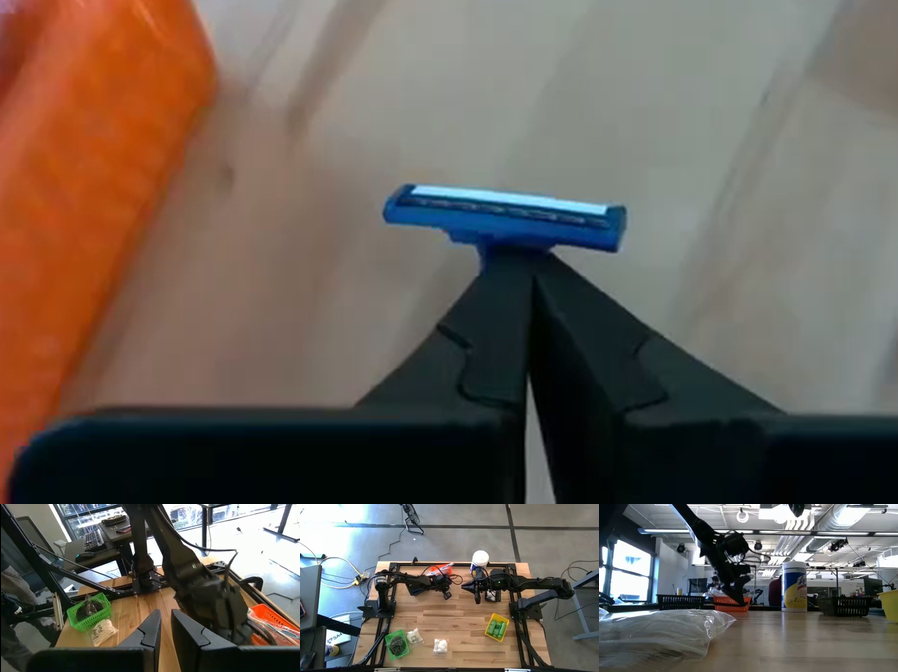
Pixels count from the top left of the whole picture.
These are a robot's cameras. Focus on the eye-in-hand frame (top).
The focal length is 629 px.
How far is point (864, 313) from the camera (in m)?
0.133
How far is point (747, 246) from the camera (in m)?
0.138
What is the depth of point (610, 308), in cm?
8.2
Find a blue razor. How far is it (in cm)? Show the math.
Position in the image: (503, 214)
Endpoints: (384, 209), (622, 235)
Apparent size = √((622 - 384)² + (235 - 209)²) = 239 px
Actual size ≈ 3.9 cm
Depth = focal length × actual size / apparent size = 629 × 3.9 / 239 = 10.3 cm
